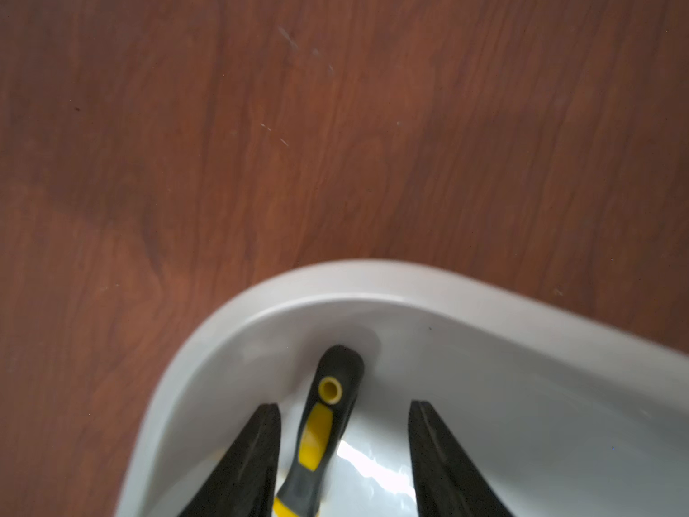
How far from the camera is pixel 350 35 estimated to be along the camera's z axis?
11.2cm

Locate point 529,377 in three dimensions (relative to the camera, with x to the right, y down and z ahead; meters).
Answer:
(0.059, 0.035, 0.097)

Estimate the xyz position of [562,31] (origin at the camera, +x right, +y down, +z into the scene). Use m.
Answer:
(0.068, -0.066, 0.092)

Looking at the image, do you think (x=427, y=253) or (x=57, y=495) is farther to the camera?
(x=57, y=495)

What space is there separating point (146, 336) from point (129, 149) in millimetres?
81

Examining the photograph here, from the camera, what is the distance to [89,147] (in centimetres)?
15.1

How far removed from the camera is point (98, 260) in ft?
0.49

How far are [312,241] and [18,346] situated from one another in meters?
0.18

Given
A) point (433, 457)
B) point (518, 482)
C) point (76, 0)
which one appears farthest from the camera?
point (76, 0)

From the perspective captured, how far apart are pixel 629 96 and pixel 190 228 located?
16.2 cm

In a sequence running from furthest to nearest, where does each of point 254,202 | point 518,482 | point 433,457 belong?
1. point 254,202
2. point 518,482
3. point 433,457

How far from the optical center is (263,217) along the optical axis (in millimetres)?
124

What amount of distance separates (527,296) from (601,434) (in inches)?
1.69

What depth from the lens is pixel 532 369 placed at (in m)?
0.10

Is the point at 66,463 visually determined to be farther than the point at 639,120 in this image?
Yes

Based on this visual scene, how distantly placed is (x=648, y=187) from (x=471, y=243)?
51 mm

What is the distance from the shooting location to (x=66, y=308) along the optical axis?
156 millimetres

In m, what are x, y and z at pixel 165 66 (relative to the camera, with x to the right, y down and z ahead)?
(-0.081, -0.081, 0.137)

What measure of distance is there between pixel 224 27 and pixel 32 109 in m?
0.12

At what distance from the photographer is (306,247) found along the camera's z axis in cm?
11.9

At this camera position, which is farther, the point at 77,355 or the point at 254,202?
the point at 77,355

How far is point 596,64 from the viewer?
0.293 ft

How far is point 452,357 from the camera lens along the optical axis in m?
0.10
